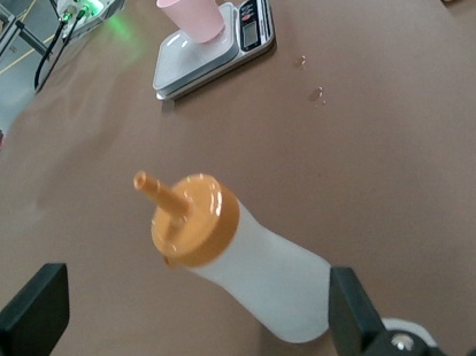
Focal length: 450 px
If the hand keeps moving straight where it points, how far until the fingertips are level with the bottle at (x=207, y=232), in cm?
7.2 centimetres.
